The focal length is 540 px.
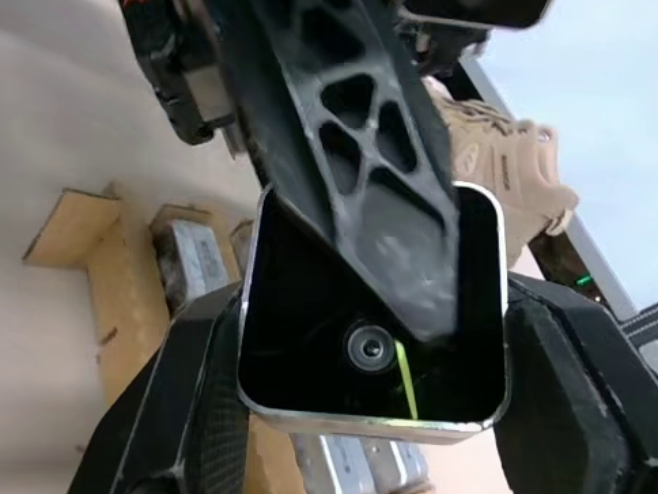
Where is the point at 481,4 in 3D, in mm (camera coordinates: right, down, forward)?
(24, -38, 86)

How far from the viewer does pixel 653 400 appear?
6.1 cm

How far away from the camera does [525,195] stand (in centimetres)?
48.7

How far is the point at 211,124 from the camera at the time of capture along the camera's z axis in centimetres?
13.6

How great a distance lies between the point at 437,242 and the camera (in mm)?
81

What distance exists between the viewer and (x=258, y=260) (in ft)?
0.291

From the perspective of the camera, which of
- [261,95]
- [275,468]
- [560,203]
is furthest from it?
[560,203]

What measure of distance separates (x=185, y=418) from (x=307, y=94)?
4.8cm

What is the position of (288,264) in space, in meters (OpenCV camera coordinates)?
(-0.007, 0.003, 0.088)

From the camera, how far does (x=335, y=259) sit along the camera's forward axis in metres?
0.082

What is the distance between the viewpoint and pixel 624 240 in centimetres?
82.7

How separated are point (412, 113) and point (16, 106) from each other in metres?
0.264

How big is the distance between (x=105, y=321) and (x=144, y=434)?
177mm

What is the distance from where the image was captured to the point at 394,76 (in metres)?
0.081

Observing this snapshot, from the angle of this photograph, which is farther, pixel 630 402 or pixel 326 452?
pixel 326 452

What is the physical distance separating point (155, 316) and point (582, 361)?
0.181 m

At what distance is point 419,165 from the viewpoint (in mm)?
78

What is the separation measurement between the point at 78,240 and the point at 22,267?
1.15 inches

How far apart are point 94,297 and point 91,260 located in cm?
1.6

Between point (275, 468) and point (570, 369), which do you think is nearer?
point (570, 369)

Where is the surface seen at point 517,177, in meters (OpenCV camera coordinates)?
(0.171, -0.063, 0.492)

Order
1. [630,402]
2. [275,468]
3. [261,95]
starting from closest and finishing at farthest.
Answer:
1. [630,402]
2. [261,95]
3. [275,468]

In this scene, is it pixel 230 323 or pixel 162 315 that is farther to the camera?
pixel 162 315
